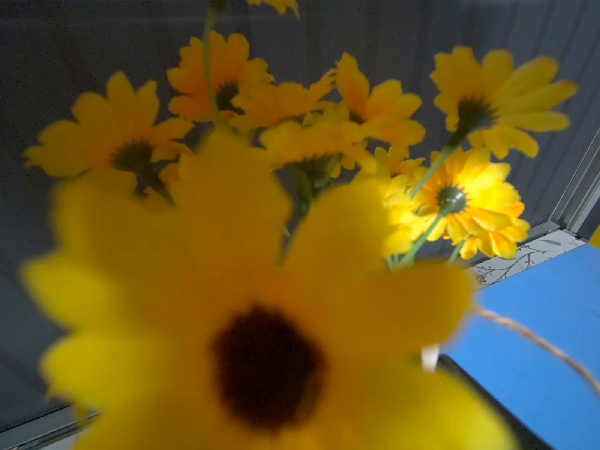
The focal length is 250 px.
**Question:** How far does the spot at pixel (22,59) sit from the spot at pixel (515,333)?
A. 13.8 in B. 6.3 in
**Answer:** A

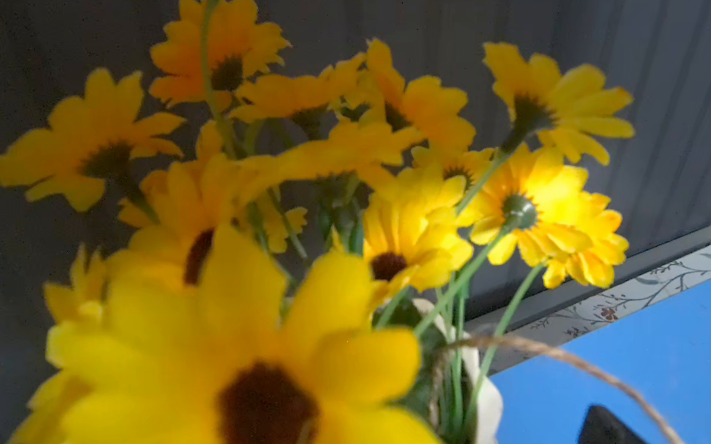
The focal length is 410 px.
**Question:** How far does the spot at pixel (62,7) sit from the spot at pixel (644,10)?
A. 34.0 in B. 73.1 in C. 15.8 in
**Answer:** C

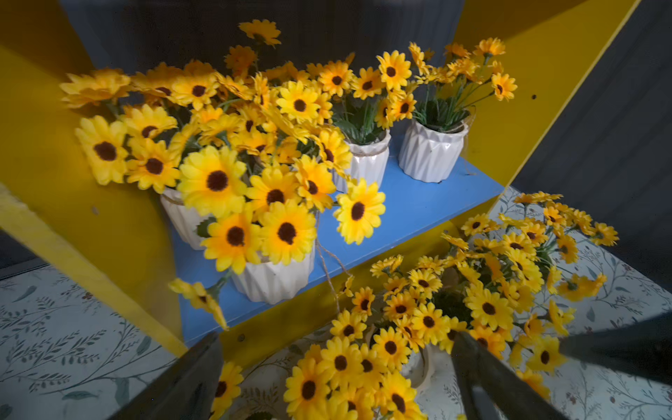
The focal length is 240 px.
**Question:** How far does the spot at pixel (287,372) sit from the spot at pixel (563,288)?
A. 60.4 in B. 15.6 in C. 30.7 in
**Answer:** B

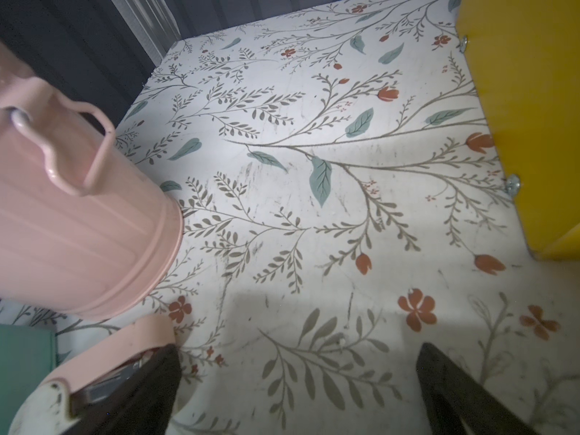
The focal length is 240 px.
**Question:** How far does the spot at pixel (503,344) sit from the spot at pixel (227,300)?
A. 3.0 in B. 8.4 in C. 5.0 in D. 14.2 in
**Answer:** C

